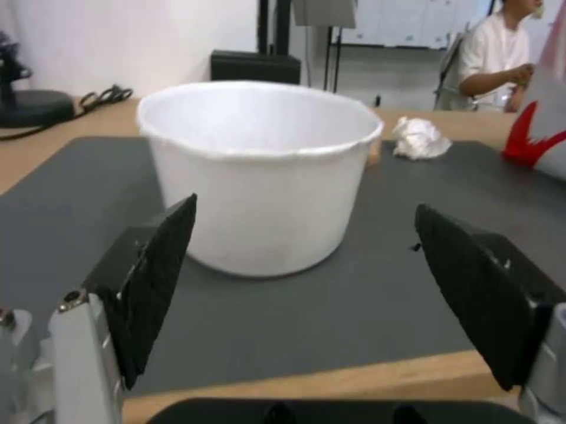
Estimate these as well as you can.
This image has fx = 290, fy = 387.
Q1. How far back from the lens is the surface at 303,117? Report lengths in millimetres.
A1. Around 363 mm.

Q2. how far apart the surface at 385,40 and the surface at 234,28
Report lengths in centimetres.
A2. Around 250.5 cm, point to point.

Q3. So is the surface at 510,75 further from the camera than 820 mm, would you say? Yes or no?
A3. yes

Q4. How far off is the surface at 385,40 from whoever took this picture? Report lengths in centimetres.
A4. Close to 276.0 cm.

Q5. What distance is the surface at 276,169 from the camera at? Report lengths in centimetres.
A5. About 19.1 cm from the camera.

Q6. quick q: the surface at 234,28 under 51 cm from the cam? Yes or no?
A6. no

